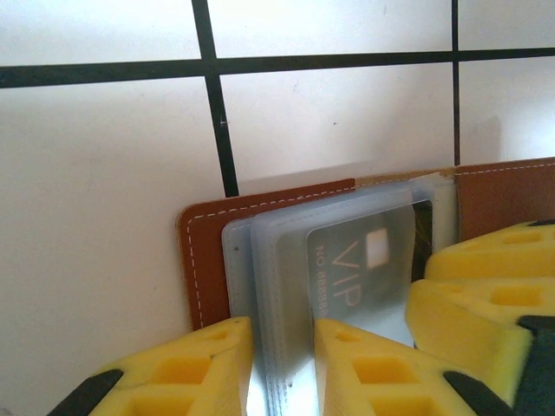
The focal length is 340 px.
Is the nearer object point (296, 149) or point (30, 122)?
point (30, 122)

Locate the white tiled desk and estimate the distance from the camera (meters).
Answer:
[104,173], 0.076 meters

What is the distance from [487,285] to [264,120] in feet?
0.24

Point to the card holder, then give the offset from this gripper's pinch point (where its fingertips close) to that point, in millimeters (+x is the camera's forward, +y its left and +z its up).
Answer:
(201,261), offset (-5, 21, 21)

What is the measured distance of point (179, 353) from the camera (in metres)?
0.07

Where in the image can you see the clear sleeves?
(264, 261)

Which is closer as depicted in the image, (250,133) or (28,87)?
(28,87)

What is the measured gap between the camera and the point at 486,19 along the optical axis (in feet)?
0.45

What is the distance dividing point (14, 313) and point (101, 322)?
17mm

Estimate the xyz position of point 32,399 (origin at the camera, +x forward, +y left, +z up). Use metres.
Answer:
(0.075, 0.054, -0.042)

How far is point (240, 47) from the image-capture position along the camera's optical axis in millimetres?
88

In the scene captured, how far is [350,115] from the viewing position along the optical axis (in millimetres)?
109

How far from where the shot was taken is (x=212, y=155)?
0.289 feet

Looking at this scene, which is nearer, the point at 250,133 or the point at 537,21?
the point at 250,133

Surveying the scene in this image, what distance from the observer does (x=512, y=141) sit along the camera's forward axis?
6.29 inches

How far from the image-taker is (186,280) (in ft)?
0.29

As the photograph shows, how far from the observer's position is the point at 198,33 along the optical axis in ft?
0.27

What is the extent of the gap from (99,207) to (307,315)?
59 mm

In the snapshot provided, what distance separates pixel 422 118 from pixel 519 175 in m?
0.04

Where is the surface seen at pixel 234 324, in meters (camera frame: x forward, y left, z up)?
(0.084, 0.010, -0.028)
